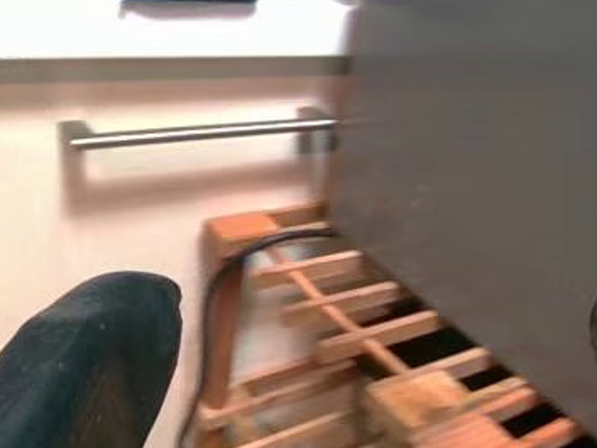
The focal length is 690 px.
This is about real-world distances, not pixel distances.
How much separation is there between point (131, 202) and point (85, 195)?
3.3 centimetres

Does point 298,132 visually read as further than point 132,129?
Yes

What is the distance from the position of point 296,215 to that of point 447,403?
221 millimetres

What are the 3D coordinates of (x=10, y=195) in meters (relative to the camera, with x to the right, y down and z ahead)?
(-0.176, -0.017, 0.431)

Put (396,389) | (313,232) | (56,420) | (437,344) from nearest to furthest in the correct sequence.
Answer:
(56,420) < (396,389) < (437,344) < (313,232)

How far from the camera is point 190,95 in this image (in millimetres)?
463

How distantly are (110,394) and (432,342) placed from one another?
0.391 meters

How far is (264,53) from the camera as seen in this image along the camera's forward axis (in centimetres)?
46.5

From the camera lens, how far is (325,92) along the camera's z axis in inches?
20.50

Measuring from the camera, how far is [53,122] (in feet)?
1.388

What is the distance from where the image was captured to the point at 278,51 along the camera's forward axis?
0.471 m

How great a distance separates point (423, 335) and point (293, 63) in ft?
0.692

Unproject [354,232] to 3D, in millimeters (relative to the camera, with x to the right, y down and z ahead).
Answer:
(41, 7, 512)

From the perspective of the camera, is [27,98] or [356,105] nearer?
[27,98]

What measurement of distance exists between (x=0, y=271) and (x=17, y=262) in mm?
11

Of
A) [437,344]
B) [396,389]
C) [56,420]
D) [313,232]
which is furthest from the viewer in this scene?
[313,232]

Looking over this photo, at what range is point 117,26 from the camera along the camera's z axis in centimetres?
40.3

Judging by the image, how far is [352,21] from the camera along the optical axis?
0.480m

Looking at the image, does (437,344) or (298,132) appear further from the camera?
(298,132)

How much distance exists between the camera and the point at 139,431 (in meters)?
0.089

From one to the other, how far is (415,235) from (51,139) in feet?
0.779

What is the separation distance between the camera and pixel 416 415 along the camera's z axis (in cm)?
36.4

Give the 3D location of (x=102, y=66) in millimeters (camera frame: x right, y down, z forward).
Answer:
(-118, -94, 421)
